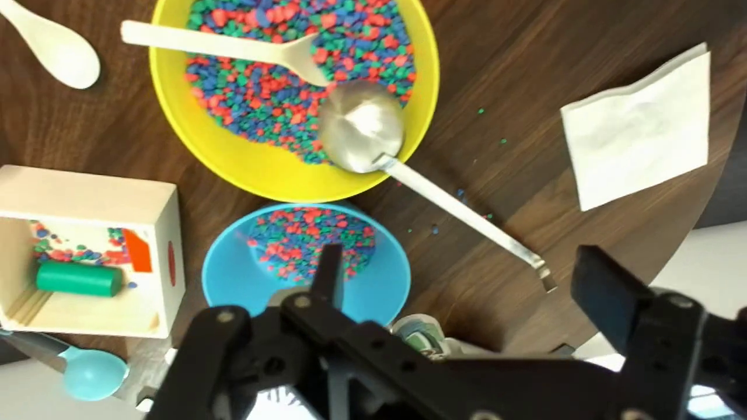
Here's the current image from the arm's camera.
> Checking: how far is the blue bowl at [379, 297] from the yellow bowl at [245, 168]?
The actual distance between the blue bowl at [379, 297] and the yellow bowl at [245, 168] is close to 0.181 m.
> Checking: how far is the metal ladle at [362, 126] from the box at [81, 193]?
The actual distance between the metal ladle and the box is close to 0.232 m.
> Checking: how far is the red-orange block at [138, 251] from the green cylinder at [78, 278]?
The actual distance between the red-orange block and the green cylinder is close to 0.073 m.
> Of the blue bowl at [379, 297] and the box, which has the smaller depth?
From the camera's viewpoint, the closer of the blue bowl at [379, 297] and the box is the box.
